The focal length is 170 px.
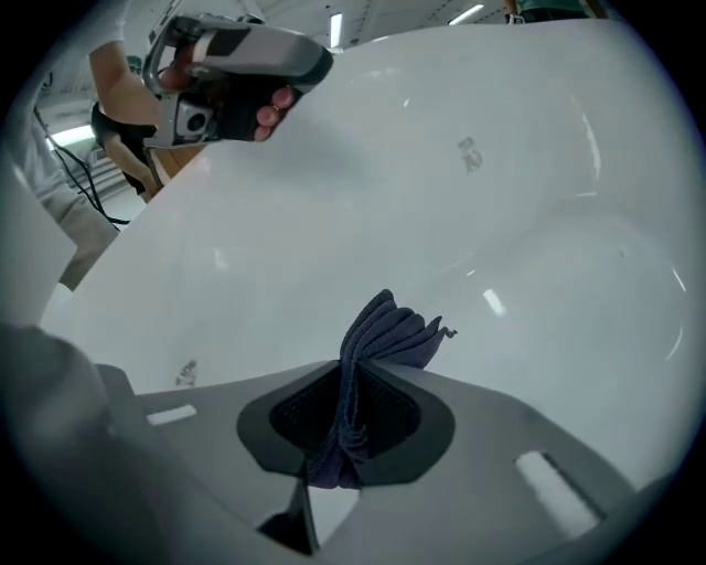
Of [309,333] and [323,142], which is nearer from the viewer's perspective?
[323,142]

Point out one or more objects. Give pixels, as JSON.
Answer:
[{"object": "dark cloth", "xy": [388, 331]}]

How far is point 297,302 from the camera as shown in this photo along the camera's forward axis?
0.906 feet

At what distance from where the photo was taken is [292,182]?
218 mm

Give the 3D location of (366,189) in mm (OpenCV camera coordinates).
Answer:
(21, -142, 244)

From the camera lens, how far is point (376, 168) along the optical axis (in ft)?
0.76

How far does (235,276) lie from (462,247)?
0.41 m

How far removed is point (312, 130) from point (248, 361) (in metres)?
0.43

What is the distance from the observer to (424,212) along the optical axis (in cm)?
26.4

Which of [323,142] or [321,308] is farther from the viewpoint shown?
[321,308]

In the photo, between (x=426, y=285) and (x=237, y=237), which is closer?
(x=237, y=237)

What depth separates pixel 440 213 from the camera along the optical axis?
265 millimetres

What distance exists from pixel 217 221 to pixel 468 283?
1.507ft

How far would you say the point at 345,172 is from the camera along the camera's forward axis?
0.746 ft

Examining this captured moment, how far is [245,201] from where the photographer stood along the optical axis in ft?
0.69

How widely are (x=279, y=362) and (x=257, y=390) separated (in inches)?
11.21

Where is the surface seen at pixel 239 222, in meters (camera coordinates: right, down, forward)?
(-0.175, -0.088, 0.221)

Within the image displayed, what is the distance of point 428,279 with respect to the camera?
0.980ft
